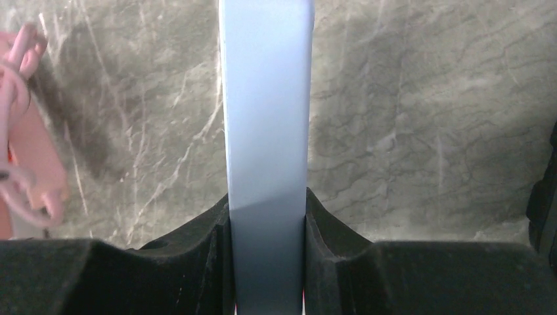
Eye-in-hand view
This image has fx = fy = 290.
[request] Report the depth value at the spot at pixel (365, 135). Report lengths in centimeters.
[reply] Close to 15.9 cm.
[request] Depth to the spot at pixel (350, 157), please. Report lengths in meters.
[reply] Maybe 0.164 m.
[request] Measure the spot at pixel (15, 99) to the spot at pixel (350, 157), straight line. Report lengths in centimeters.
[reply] Roughly 23.9 cm in a straight line.
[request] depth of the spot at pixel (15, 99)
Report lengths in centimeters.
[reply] Estimated at 20.4 cm.
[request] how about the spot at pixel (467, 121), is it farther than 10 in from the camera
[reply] Nope.
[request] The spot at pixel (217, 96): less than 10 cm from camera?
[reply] Nope.
